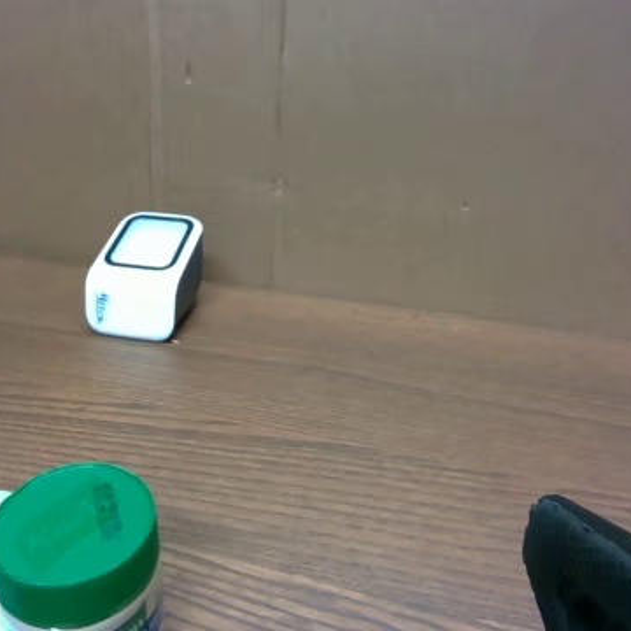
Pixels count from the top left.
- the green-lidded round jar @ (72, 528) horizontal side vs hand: left
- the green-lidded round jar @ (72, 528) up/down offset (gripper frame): down: 9.9 centimeters
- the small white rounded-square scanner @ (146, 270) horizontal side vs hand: left
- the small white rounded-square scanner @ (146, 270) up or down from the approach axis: down
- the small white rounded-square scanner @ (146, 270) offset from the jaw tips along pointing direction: 42.0 centimeters
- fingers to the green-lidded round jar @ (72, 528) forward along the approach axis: 9.6 centimeters
